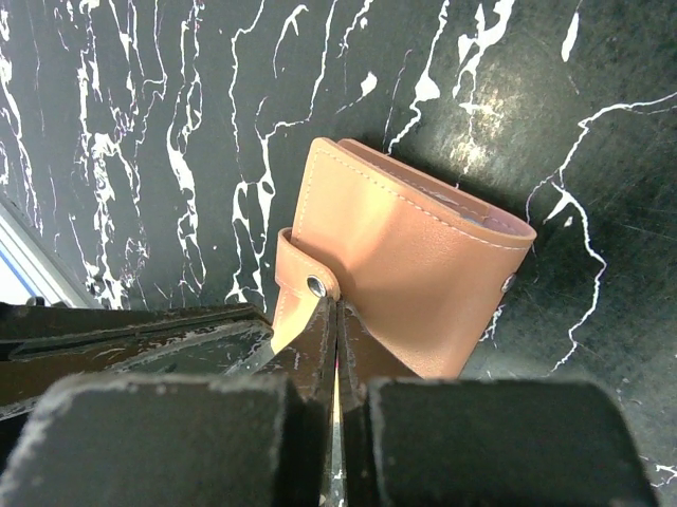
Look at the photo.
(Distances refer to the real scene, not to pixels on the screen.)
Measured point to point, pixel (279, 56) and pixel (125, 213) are 169 mm apart.
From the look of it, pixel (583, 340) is 121 mm from the camera.
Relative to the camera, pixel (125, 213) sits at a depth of 267 mm.
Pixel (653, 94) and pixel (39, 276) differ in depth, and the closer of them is pixel (653, 94).
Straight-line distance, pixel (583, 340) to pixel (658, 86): 69 mm.
